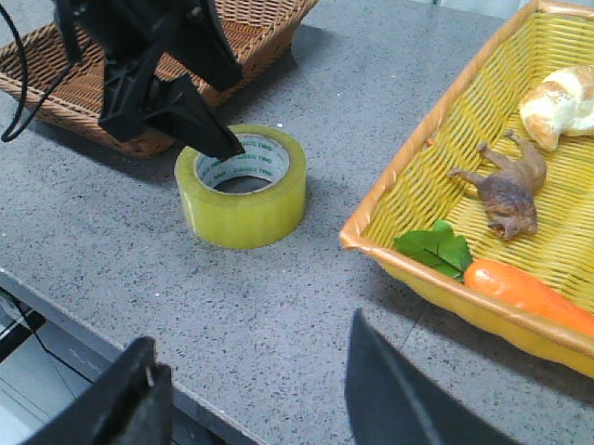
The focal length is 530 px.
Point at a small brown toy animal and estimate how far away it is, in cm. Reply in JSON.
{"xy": [505, 192], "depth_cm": 41.0}
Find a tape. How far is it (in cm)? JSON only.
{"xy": [253, 219], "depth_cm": 42.3}
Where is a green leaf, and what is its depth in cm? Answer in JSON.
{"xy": [436, 248], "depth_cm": 35.8}
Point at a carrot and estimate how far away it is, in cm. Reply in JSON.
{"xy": [499, 280], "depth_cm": 34.7}
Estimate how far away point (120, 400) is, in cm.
8.6
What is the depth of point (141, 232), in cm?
46.7
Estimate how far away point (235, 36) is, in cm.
68.4
